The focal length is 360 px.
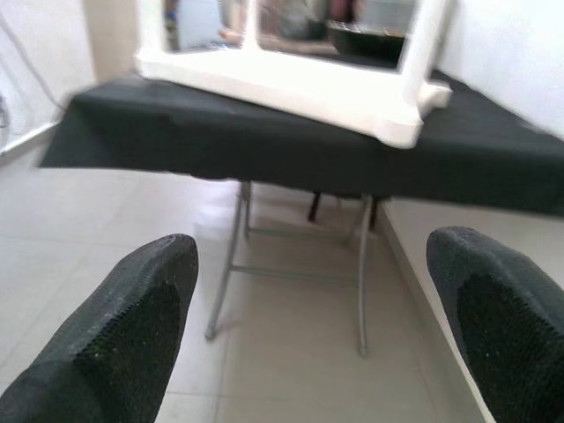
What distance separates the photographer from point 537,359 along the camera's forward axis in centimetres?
6.1

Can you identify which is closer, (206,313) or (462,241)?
(462,241)

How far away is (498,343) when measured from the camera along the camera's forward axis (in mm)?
70

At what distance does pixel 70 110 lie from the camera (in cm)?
51.1

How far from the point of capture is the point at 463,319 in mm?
81

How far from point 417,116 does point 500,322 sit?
420 mm

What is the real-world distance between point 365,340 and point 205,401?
1.482 feet

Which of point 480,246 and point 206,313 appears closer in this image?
point 480,246

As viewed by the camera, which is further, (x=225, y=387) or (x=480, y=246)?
(x=225, y=387)

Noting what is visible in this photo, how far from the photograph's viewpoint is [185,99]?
0.521 metres

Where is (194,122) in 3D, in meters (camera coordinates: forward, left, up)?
(0.501, 0.121, 0.121)

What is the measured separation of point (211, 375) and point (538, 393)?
97.5 centimetres

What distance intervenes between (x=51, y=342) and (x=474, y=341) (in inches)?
3.28

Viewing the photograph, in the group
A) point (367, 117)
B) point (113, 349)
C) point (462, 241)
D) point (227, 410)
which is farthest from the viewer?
point (227, 410)

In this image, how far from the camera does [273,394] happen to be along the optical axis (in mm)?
883

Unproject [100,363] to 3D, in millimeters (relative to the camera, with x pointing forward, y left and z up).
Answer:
(59, 30, -26)

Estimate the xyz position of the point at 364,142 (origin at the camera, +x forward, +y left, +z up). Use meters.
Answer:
(0.481, -0.113, 0.088)

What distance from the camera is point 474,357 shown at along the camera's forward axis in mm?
77

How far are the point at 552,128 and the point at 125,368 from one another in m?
0.720

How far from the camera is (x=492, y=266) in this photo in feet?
0.241

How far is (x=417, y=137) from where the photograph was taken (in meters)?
0.476

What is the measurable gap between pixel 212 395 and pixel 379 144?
745mm

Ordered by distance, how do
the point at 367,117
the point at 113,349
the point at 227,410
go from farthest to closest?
the point at 227,410 → the point at 367,117 → the point at 113,349
